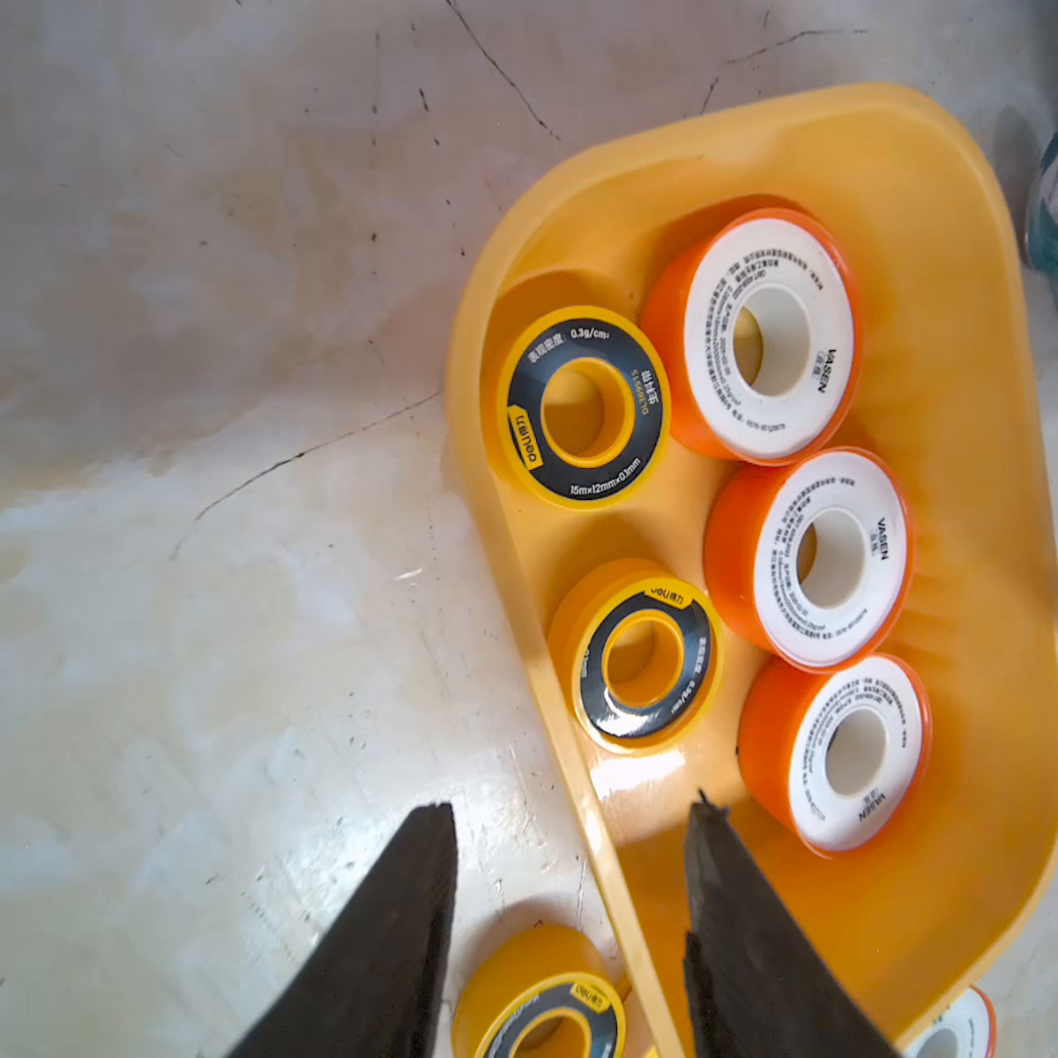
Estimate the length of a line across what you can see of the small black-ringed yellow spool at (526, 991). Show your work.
Real span: about 4.9 cm
Endpoints: (463, 991), (616, 991)
Span in the image = 616 - 463 = 153 px
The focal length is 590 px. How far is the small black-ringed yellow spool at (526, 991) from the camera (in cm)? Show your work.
Distance = focal length * real span / span in the image = 590 * 4.9 / 153 = 18.9 cm
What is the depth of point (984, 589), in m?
0.196
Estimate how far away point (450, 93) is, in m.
0.160
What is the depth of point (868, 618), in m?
0.207
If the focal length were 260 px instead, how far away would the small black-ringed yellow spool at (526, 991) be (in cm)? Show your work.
Distance = focal length * real span / span in the image = 260 * 4.9 / 153 = 8.3 cm
